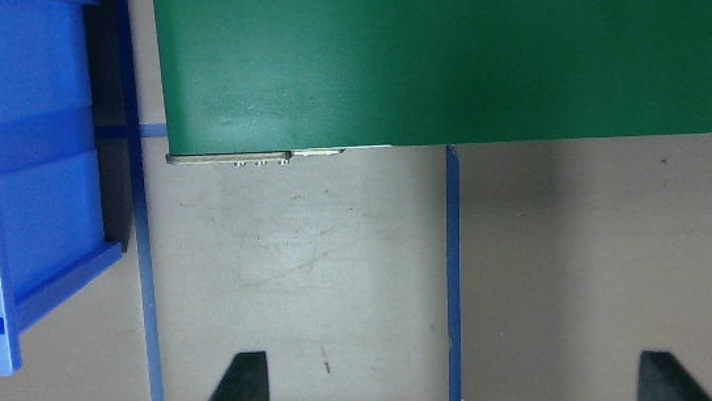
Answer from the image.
the blue bin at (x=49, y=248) left or right of hand = left
axial distance tip to the blue bin = 226 mm
